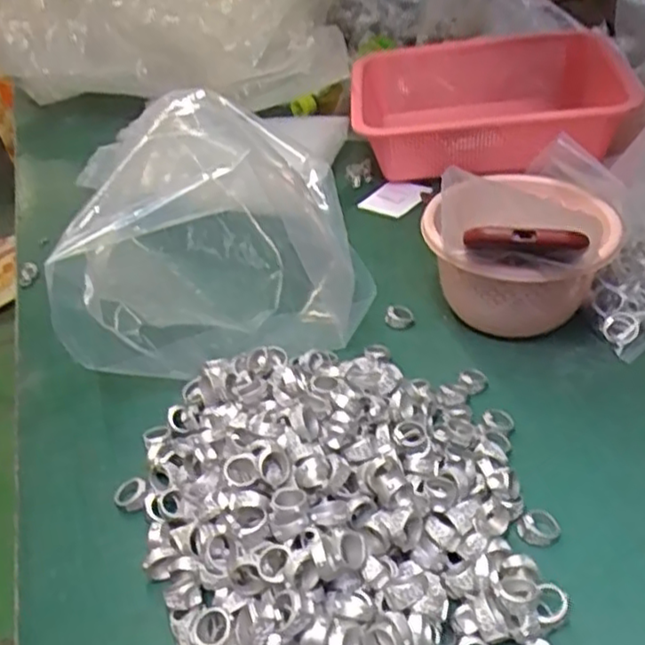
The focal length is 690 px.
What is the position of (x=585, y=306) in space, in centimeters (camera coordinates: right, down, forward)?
(21.5, -1.3, 56.6)

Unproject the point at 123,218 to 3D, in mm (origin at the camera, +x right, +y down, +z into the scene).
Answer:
(-137, -72, 479)

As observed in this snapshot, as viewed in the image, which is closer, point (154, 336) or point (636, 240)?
point (154, 336)

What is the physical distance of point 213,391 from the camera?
19.38 inches

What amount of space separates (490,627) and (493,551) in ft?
0.156

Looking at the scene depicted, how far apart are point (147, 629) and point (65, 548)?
86 millimetres

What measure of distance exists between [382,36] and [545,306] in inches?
26.35

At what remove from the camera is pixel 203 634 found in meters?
0.372

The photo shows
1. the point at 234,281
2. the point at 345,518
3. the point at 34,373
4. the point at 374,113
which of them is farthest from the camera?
the point at 374,113

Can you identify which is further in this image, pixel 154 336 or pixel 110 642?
pixel 154 336

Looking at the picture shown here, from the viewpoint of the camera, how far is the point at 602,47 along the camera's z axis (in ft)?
2.643

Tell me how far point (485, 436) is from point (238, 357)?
0.189 metres

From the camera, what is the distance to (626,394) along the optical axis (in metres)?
0.504

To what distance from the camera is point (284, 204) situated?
606 millimetres

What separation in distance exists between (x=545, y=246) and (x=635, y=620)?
0.234 m

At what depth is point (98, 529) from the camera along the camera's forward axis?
1.465 feet

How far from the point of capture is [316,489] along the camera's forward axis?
0.401 m

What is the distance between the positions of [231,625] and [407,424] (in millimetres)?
159

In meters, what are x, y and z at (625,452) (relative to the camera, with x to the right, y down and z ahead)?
(0.202, 0.087, 0.461)

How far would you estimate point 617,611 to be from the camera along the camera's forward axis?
384mm

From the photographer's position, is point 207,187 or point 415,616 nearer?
point 415,616

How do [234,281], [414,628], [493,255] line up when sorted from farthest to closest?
[234,281] → [493,255] → [414,628]

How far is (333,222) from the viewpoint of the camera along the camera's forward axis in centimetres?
62.0
